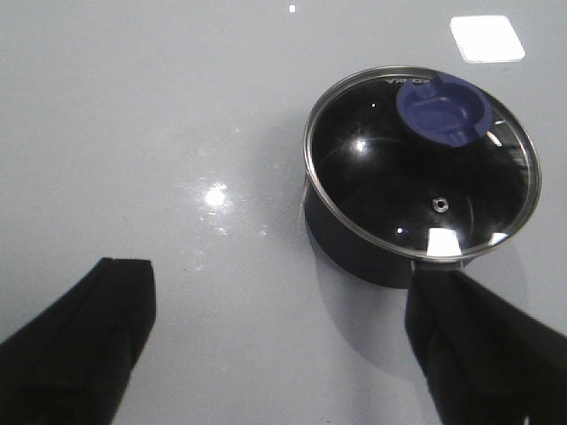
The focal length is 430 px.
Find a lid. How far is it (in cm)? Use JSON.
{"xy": [430, 128], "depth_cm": 27.7}
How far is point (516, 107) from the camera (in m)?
0.467
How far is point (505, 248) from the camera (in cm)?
38.6
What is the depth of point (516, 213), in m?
0.301
